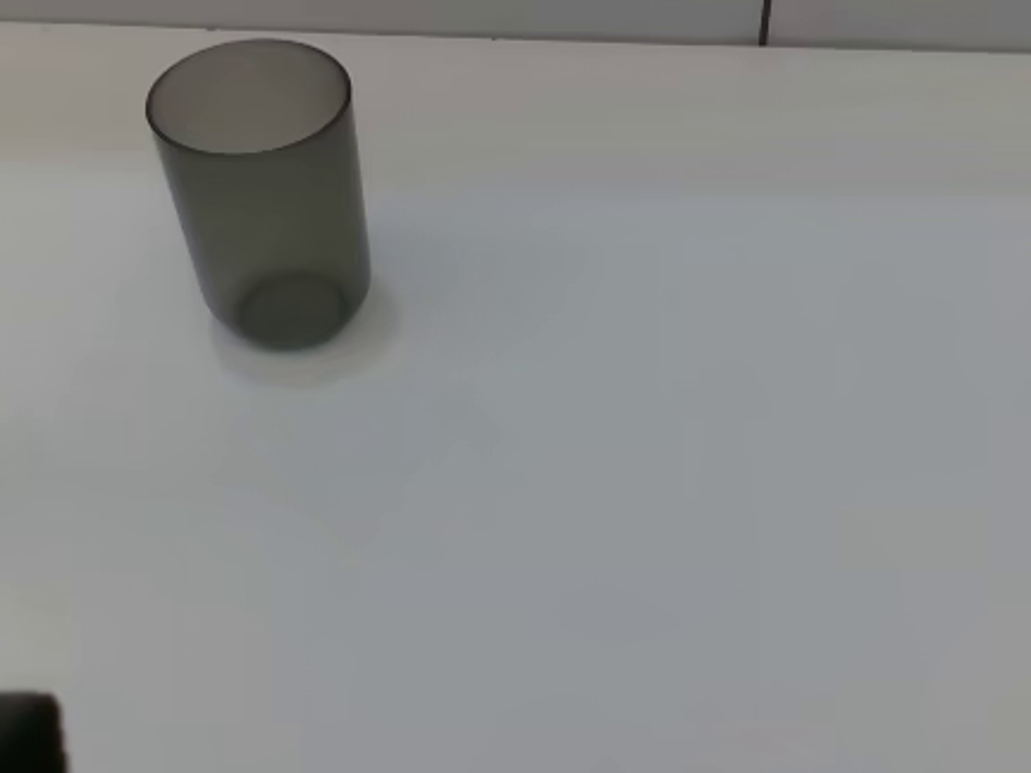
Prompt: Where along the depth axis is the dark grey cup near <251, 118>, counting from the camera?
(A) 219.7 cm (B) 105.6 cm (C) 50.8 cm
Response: (C)

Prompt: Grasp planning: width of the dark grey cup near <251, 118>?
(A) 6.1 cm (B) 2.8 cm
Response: (A)

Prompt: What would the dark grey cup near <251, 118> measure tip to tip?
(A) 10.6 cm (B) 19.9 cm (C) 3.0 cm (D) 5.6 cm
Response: (A)

